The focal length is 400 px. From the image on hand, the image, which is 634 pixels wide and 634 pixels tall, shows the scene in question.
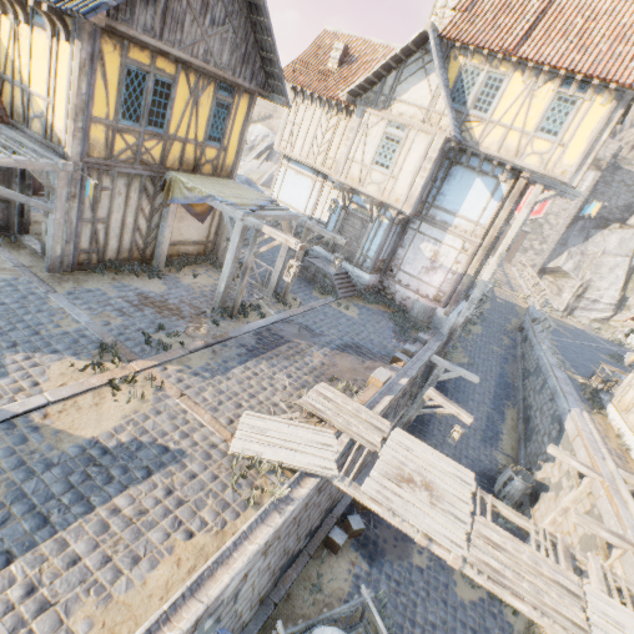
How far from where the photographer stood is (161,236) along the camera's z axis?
12.4 meters

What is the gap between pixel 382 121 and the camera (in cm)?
1617

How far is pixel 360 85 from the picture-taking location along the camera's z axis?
15953 mm

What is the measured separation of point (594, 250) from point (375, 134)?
40.0 metres

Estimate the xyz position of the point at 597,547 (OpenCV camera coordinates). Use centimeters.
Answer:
(711, 586, 1016)

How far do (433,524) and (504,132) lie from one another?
1345 centimetres

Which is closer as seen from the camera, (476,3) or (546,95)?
(546,95)

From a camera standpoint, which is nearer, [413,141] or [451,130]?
[451,130]

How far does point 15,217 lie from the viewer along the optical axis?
11.1 metres

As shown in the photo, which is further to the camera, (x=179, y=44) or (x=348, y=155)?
(x=348, y=155)

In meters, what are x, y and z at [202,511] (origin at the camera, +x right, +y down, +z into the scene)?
(-1.77, 3.01, 6.08)

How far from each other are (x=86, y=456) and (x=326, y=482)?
5006 mm

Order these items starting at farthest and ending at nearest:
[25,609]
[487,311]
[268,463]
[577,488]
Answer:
[487,311] > [577,488] > [268,463] > [25,609]

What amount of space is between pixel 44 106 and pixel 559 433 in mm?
18758

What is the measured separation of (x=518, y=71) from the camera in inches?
552

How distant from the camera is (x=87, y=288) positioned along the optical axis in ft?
34.1

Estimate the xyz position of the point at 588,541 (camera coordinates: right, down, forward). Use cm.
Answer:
(716, 593, 1056)

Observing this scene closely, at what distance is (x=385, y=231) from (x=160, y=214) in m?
8.98

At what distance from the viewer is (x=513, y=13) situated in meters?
14.5

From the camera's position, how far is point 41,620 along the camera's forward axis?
4.25 meters

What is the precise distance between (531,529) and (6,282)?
1287 cm

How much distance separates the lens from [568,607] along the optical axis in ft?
22.0

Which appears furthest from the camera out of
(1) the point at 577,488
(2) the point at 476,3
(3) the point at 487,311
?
(3) the point at 487,311
